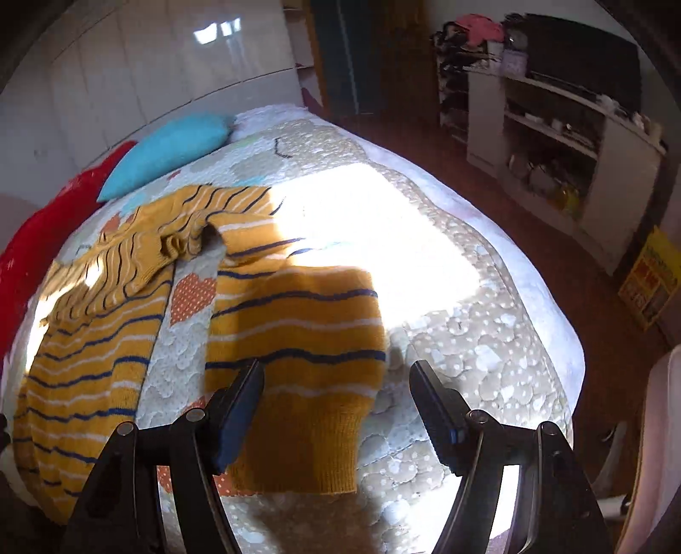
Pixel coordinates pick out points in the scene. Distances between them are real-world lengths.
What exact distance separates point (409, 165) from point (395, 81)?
2.818 metres

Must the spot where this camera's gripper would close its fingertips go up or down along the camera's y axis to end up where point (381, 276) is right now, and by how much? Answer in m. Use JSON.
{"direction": "up", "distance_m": 0.049}

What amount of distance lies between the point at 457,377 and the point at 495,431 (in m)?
0.077

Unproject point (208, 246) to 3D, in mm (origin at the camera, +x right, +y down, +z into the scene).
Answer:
(-136, -50, 251)

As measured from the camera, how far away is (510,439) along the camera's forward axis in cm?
6.0

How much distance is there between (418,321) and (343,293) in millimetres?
52

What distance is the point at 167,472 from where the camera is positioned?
0.364ft

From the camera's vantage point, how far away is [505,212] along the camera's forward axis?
1043 millimetres

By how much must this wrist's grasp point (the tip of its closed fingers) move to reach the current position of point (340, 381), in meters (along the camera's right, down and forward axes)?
(0.001, 0.009, 0.002)

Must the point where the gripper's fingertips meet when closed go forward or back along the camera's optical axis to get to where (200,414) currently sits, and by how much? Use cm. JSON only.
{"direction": "back", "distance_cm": 5.9}

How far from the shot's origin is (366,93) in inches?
96.89

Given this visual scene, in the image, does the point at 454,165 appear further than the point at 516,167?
Yes

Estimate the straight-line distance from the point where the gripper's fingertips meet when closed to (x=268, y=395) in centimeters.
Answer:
4.2

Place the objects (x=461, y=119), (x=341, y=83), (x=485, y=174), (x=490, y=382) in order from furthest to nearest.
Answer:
(x=341, y=83) > (x=461, y=119) > (x=485, y=174) > (x=490, y=382)

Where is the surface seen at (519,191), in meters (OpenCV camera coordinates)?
(0.960, -0.537, 1.047)

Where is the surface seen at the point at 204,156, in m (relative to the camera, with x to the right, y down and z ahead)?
(-0.342, -0.357, 0.550)

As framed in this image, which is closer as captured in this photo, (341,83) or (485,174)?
(485,174)

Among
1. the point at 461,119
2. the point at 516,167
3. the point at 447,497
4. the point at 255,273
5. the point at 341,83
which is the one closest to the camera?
the point at 447,497

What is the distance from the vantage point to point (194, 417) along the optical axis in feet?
0.226

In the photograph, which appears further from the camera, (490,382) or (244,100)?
(244,100)

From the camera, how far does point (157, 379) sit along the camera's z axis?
0.156 metres

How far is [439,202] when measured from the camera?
0.806 feet

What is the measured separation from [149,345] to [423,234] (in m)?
0.252

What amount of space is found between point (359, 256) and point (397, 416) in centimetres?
12.3

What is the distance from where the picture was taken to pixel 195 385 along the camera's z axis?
14.9 cm

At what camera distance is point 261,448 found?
0.368 ft

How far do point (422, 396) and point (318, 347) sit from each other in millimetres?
70
